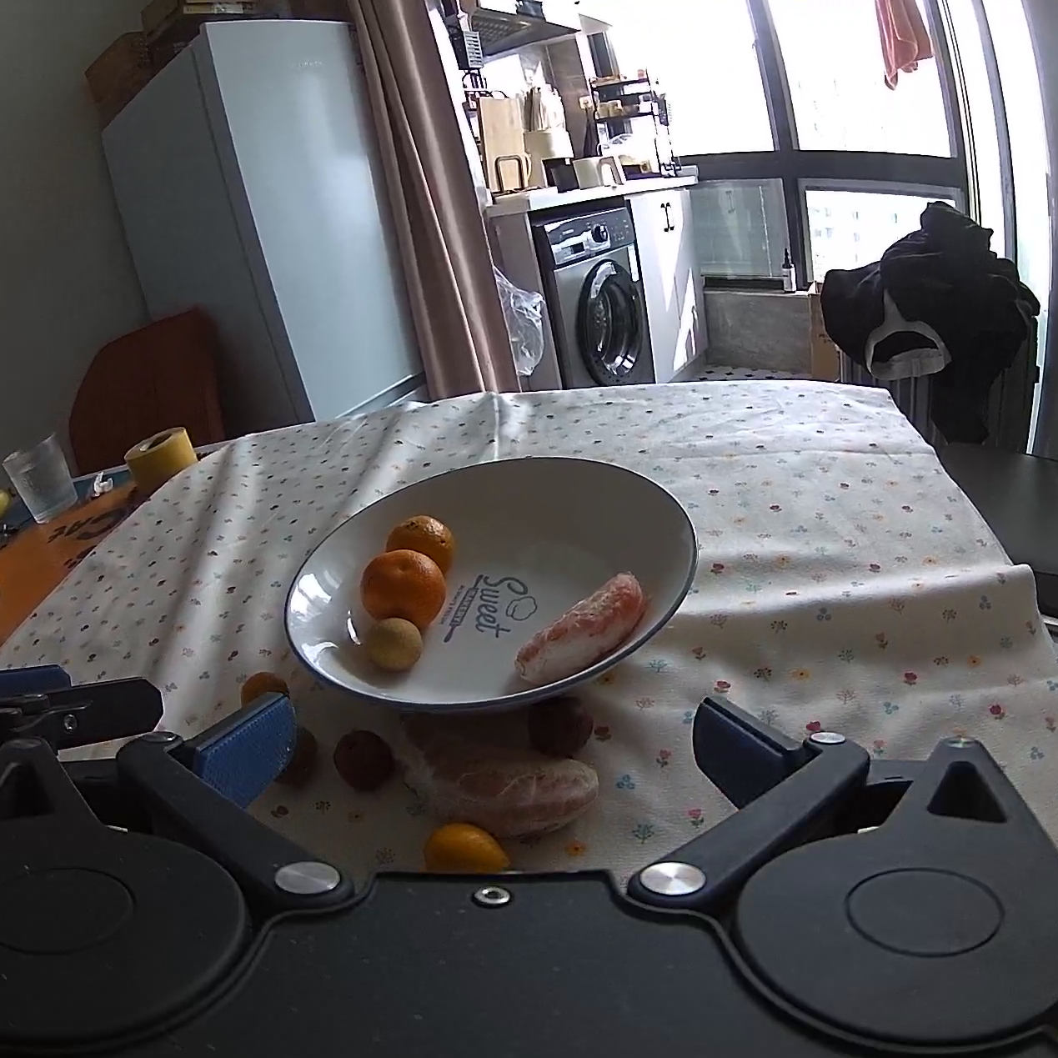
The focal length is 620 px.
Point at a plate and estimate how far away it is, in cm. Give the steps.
Position in the image: (674, 534)
Endpoints: (288, 640), (695, 536)
Apparent span = sqrt((695 - 288)^2 + (640 - 536)^2) = 420 px
Physical span: about 20.0 cm
Distance from the camera = focal length * physical span / apparent span = 620 * 20.0 / 420 = 29.5 cm
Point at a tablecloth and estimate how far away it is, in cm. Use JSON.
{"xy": [849, 534], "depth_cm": 31.7}
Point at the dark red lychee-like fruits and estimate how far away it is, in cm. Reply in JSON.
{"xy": [363, 757], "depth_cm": 24.4}
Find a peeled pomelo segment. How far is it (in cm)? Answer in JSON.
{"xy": [503, 780], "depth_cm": 21.6}
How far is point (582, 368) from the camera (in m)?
1.855
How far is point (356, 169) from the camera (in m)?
1.104
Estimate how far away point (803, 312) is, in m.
2.302
